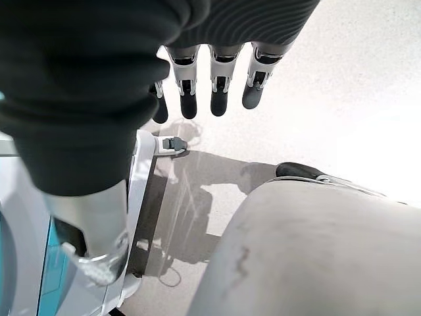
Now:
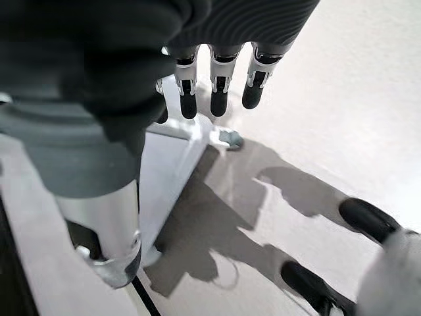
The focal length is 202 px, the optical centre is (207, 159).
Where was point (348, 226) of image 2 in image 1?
hidden
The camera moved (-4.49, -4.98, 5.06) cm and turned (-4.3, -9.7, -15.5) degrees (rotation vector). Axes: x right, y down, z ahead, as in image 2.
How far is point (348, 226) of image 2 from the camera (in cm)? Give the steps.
In image 1: hidden, so can't triangulate
Estimated depth: about 54.8 cm
